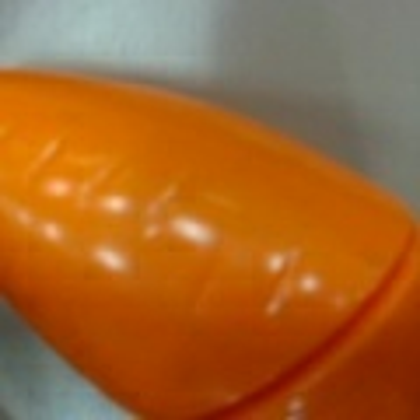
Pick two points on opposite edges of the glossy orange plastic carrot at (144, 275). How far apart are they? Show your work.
Real size ≈ 2.7 cm
Edge pixels: (94, 377), (224, 117)
Size in the image = √((224 − 94)² + (377 − 117)²) = 291 px
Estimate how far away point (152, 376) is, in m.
0.05
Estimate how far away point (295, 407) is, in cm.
4.3
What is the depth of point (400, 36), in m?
0.07
